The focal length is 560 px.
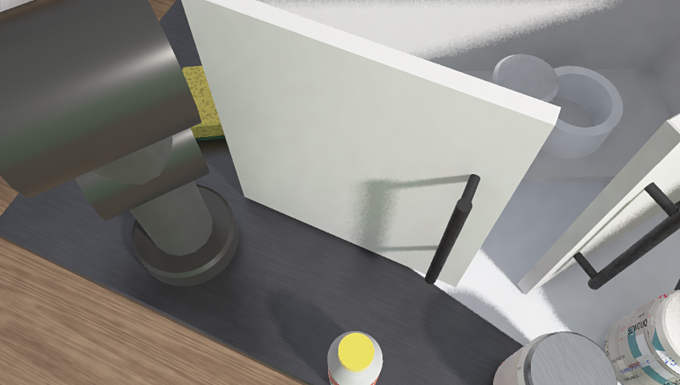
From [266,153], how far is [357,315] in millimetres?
196

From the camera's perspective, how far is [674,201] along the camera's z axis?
2.034 ft

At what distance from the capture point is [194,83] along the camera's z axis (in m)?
0.68

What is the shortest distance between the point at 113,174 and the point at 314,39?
0.16 meters

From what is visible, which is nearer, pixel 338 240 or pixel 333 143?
pixel 333 143

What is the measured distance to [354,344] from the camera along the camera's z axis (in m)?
0.47

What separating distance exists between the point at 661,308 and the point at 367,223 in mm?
268

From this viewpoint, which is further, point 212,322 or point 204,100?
point 204,100

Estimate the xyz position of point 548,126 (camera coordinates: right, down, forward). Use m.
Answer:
(0.122, -0.039, 0.327)

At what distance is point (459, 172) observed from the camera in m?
0.41

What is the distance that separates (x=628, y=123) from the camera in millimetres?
681

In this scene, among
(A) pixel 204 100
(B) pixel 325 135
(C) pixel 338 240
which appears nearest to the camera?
(B) pixel 325 135

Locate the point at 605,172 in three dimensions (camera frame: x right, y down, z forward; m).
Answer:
(0.308, -0.024, 0.649)

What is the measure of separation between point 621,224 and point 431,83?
290 mm

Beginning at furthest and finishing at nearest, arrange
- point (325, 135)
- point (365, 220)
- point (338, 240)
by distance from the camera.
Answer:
point (338, 240) > point (365, 220) > point (325, 135)

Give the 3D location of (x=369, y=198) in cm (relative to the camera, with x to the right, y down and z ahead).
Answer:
(2.7, 0.5, 50.6)

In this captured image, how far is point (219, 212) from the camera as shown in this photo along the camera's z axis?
0.60 meters

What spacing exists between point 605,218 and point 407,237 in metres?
0.18

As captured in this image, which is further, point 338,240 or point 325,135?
point 338,240

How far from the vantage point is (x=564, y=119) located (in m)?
0.68

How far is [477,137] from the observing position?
14.35 inches

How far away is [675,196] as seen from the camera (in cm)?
57.9

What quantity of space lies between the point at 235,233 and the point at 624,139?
47.2 centimetres
